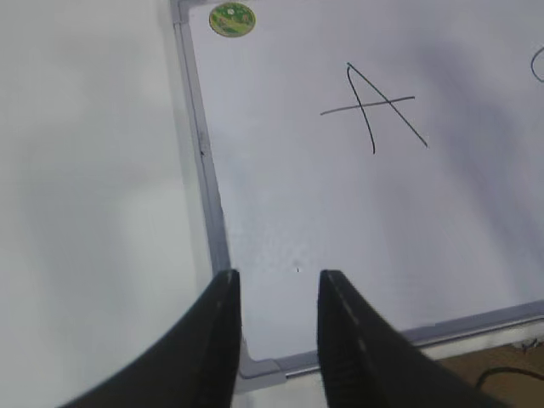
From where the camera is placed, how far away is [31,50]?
48.8 cm

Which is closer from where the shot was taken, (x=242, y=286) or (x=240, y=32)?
(x=242, y=286)

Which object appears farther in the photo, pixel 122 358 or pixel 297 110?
pixel 297 110

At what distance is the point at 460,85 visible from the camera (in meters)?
0.513

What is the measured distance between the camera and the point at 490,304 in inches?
16.28

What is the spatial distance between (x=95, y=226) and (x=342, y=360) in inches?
14.92

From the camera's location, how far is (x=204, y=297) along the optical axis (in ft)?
0.322

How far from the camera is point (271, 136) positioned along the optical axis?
46.8cm

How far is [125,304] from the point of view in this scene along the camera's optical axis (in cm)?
39.0

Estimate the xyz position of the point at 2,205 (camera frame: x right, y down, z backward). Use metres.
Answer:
(-0.266, 0.015, -0.417)

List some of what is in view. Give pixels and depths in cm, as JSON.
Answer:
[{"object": "green sticker", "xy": [232, 19], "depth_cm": 52.8}]

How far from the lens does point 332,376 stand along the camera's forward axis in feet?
0.323

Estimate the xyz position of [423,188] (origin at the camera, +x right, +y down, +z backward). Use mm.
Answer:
(165, -2, -457)

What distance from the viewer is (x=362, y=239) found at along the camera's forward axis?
429mm

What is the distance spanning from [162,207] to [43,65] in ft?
0.738

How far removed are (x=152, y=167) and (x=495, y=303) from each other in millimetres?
372

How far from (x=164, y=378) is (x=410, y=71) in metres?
0.516
